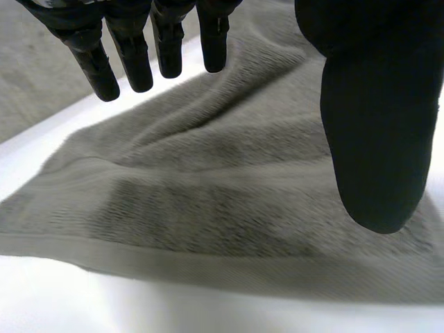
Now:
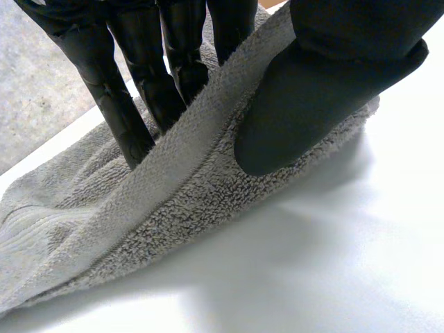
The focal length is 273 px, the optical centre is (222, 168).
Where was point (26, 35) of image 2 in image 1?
out of view
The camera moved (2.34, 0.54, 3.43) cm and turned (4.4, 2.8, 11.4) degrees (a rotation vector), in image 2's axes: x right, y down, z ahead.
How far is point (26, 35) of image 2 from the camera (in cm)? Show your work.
Match in image 1: out of view, so can't triangulate
Depth by eye ~ 66.8 cm
